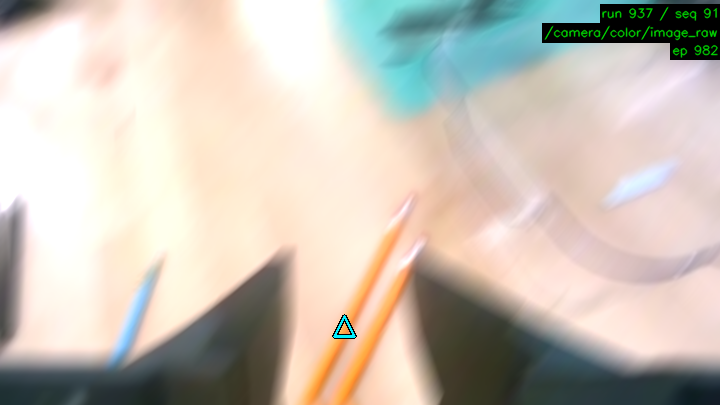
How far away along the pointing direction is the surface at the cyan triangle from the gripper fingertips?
13.3 centimetres
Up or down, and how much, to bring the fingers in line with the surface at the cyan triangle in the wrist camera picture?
down by 10.9 centimetres
